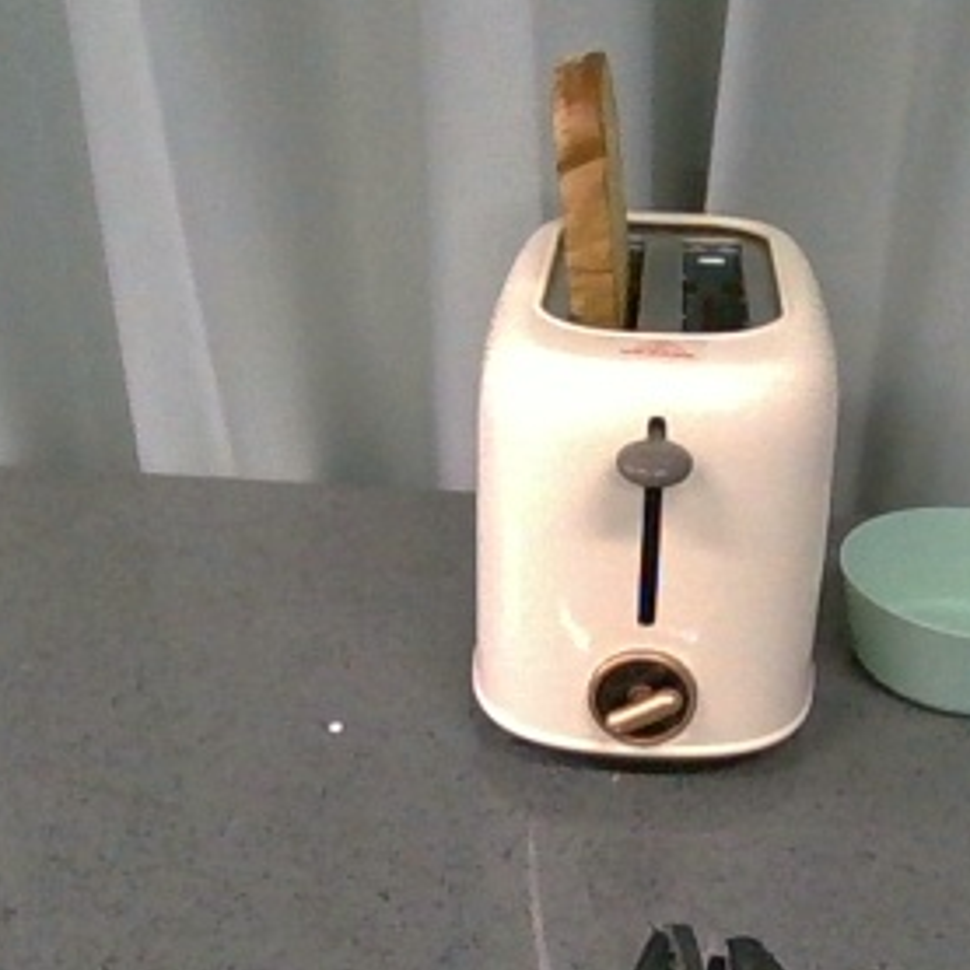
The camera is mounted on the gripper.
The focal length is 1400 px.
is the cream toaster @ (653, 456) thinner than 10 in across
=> yes
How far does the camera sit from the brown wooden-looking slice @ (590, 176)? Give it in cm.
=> 50.5
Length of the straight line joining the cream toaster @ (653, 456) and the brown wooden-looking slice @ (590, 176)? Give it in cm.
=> 12.8
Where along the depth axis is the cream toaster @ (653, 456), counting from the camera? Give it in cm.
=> 44.5
